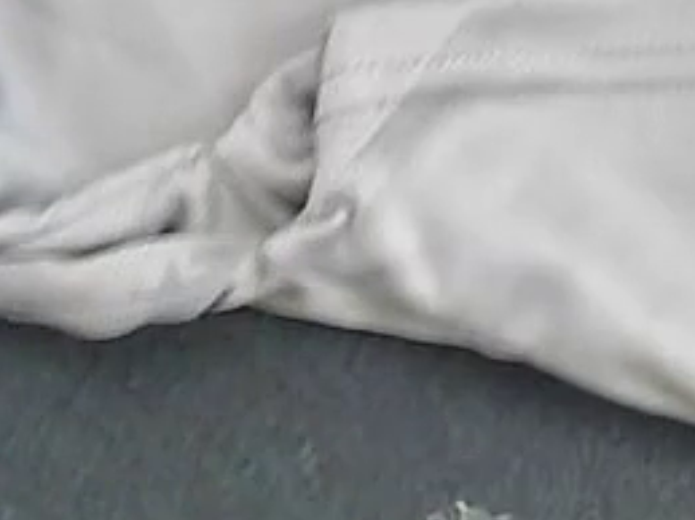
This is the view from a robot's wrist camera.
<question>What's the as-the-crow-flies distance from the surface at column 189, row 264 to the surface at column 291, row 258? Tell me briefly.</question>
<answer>Best guess: 1.9 cm.</answer>
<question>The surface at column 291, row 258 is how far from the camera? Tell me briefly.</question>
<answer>It's about 23.5 cm away.</answer>
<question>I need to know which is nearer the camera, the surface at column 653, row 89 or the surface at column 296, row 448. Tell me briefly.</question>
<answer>The surface at column 653, row 89 is closest.</answer>
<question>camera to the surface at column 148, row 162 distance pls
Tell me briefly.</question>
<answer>It's about 24.2 cm away.</answer>
